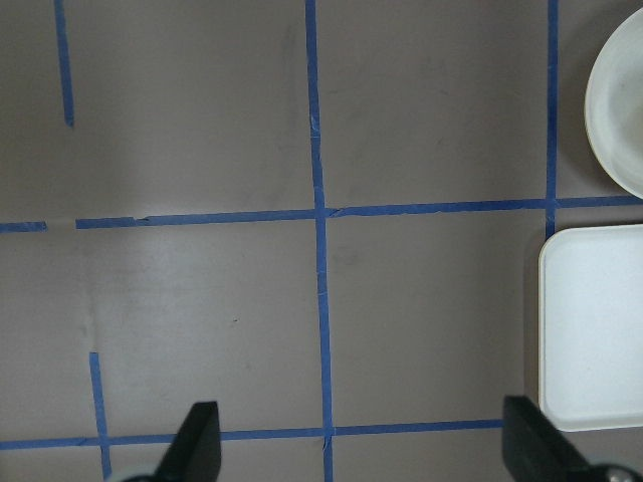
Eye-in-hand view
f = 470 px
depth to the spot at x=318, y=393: 508mm
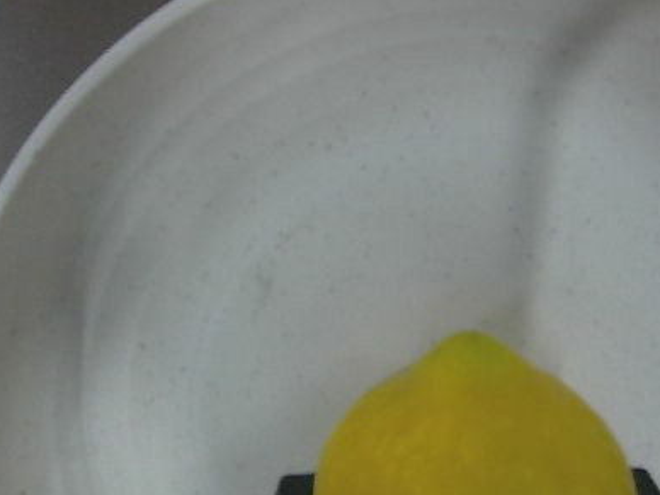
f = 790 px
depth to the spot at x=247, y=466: 174mm
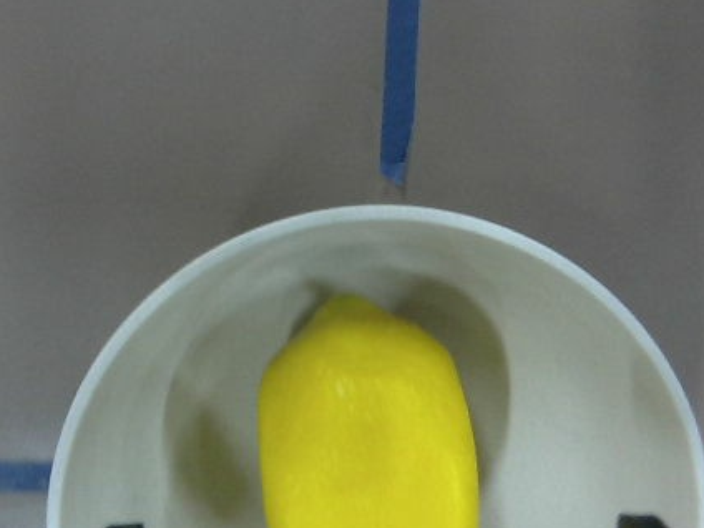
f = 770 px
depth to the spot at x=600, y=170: 243mm
